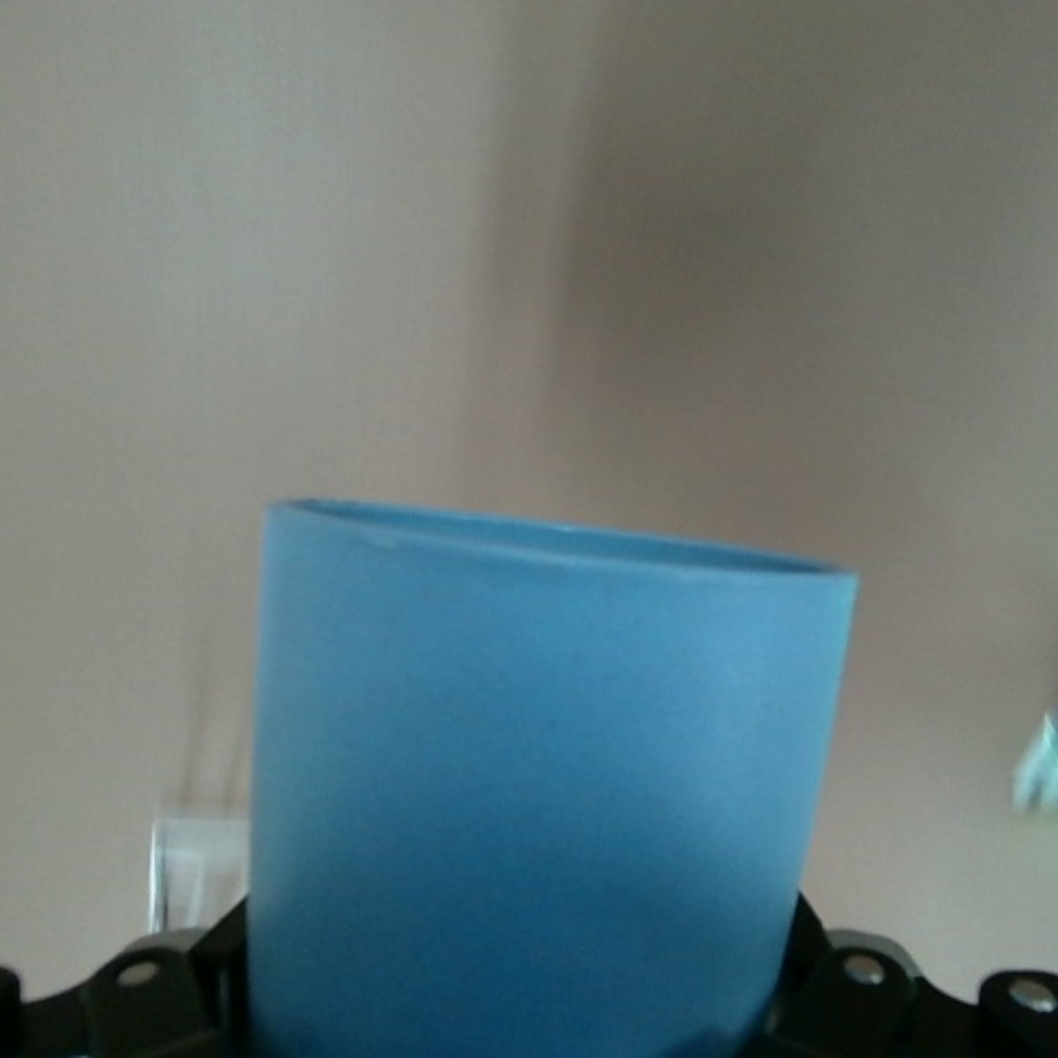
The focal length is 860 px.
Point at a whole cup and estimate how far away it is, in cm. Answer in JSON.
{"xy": [543, 739], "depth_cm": 8.4}
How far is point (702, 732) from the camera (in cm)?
8.8
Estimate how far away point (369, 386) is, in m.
0.388
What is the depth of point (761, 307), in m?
0.401
